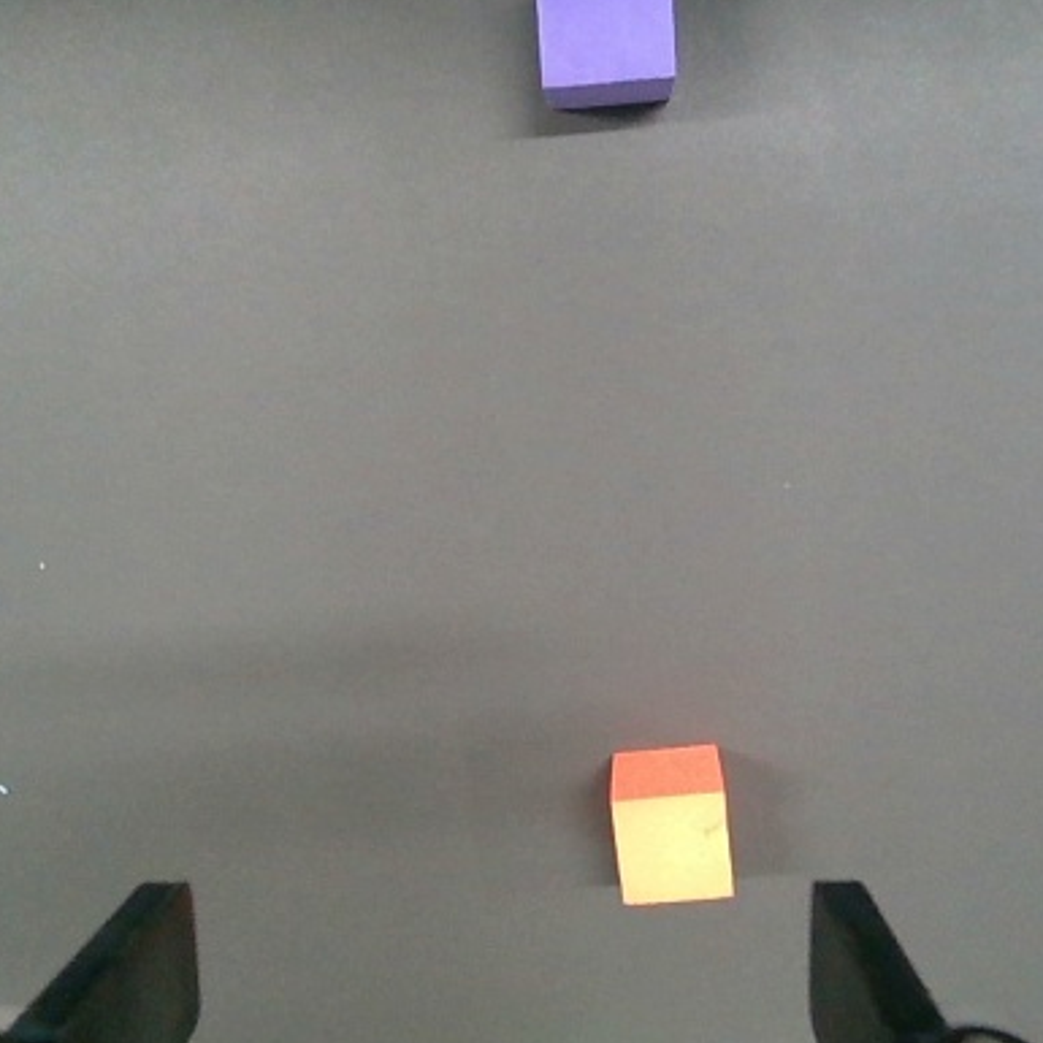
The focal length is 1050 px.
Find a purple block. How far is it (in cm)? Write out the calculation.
Location: (608, 28)
Edge pixels: (540, 26), (673, 18)
Apparent size = √((673 − 540)² + (26 − 18)²) = 133 px
Physical size ≈ 6.0 cm
Distance = focal length × physical size ÷ apparent size = 1050 × 6.0 ÷ 133 = 47.4 cm
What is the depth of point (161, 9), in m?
0.54
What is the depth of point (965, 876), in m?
0.62
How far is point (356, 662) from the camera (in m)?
0.61
